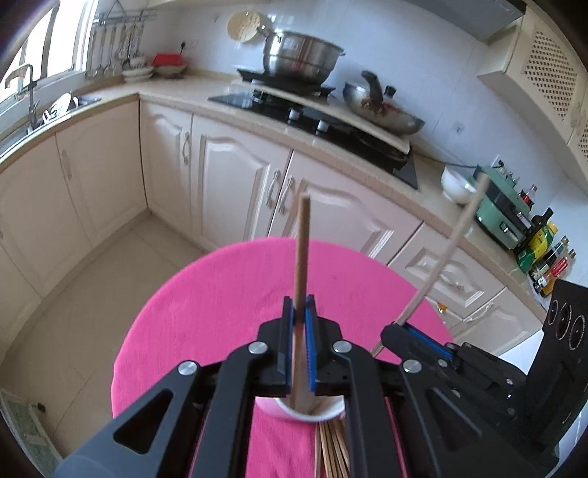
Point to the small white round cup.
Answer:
[311, 406]

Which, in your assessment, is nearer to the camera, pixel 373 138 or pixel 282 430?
pixel 282 430

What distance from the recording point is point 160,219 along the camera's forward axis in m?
1.203

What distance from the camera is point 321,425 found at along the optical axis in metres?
0.209

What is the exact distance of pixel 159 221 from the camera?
119.5 cm

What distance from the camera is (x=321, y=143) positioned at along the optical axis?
571 millimetres

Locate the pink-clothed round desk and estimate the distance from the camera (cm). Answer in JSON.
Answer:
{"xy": [227, 293], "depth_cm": 30.4}

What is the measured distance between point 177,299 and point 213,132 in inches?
23.58

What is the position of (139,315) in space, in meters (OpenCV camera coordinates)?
(-0.207, 0.091, 0.237)

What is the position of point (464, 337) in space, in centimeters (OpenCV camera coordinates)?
(69.6, 37.7, 68.6)

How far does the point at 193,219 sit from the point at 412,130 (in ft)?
3.257

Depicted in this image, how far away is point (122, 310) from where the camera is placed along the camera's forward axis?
2.607ft

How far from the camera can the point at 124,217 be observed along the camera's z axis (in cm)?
99.5

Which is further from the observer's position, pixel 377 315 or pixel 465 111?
pixel 465 111

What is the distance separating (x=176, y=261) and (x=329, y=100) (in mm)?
1053

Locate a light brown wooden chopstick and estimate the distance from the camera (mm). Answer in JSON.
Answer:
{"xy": [302, 257], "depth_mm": 111}

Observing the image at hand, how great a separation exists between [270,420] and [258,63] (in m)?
1.413

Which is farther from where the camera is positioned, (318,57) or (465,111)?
(465,111)

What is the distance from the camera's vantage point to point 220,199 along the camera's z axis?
830mm

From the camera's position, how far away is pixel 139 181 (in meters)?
0.972
